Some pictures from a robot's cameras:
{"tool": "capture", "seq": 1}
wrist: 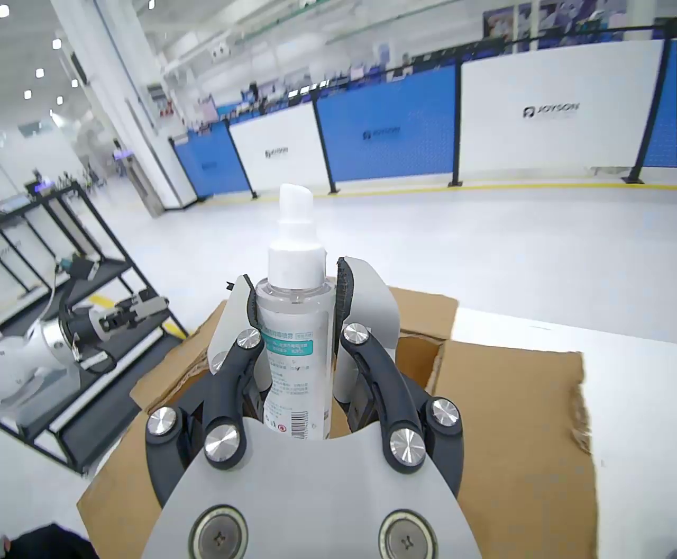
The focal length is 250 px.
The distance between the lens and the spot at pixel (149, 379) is 0.4 m.
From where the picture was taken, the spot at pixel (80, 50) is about 2.7 m away.
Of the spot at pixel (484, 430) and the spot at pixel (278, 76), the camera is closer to the spot at pixel (484, 430).
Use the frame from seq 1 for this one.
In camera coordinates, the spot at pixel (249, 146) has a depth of 3.5 m.
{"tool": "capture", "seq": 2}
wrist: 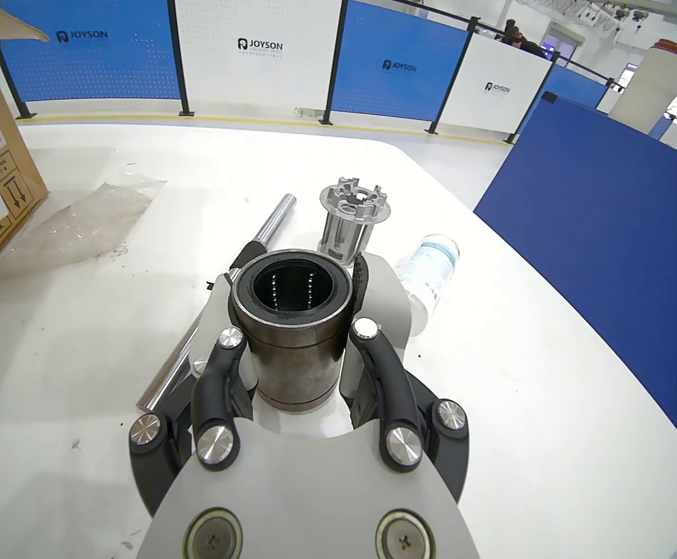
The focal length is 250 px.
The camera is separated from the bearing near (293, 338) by 0.1 m.
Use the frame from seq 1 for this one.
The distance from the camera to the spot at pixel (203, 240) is 3.0 m.
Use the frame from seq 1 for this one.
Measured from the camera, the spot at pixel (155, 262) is 2.8 m away.
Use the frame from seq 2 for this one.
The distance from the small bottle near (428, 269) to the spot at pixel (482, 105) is 4.3 m.
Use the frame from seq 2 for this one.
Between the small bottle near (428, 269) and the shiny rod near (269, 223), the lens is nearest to the small bottle.
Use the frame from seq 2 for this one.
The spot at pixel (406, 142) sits 2.7 m from the camera.
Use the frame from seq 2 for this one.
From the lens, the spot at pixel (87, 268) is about 0.2 m away.
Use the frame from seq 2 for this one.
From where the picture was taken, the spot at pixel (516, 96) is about 3.2 m away.
